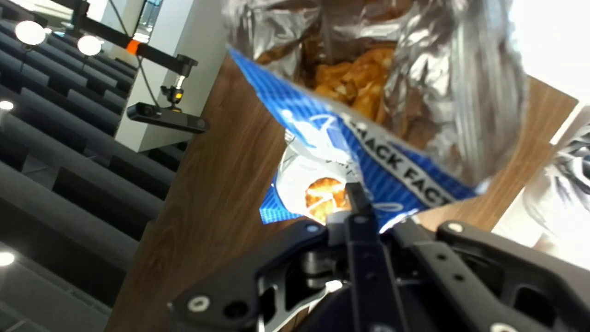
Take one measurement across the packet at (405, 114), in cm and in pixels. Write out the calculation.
True size ~ 8.8 cm
Edges: (272, 114), (523, 114)
Apparent size = 523 - 272 = 251 px
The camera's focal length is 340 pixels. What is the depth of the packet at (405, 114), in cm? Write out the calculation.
Distance from the camera = focal length * true size / apparent size = 340 * 8.8 / 251 = 11.9 cm
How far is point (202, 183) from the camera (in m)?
0.911
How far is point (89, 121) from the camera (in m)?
4.092
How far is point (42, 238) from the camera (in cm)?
238.7
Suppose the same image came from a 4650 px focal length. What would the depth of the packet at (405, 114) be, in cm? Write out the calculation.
Distance from the camera = focal length * true size / apparent size = 4650 * 8.8 / 251 = 163.0 cm
